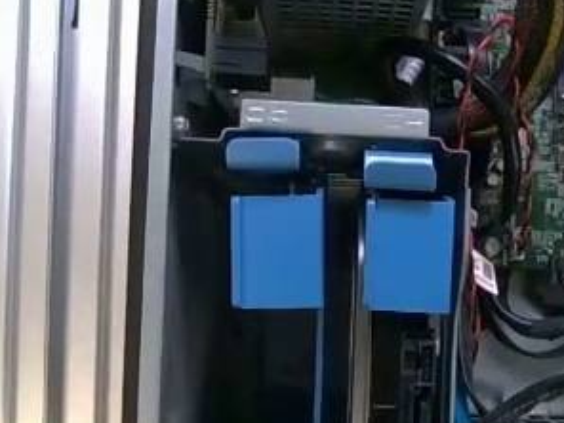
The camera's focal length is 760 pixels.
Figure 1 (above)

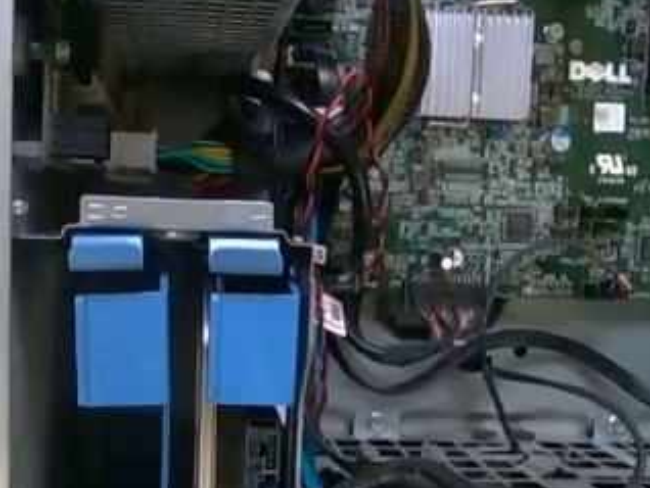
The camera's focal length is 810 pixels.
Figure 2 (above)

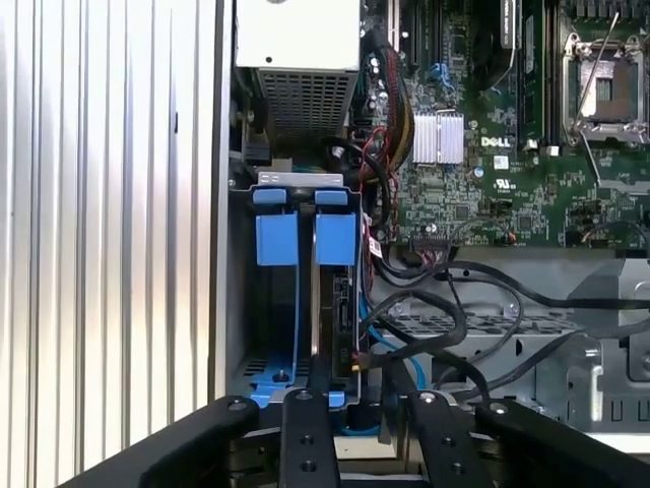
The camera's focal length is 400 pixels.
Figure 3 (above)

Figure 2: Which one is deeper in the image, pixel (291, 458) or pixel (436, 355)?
Pixel (436, 355)
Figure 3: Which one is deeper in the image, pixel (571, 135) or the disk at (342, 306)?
Pixel (571, 135)
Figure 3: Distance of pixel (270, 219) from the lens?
Around 20.8 centimeters
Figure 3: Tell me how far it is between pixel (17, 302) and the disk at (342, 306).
Around 30.3 centimeters
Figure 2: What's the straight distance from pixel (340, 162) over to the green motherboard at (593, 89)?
Around 14.6 centimeters
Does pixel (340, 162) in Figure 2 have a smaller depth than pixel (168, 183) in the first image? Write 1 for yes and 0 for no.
0
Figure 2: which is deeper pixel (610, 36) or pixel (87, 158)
Pixel (610, 36)
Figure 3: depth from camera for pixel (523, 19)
Around 34.6 centimeters
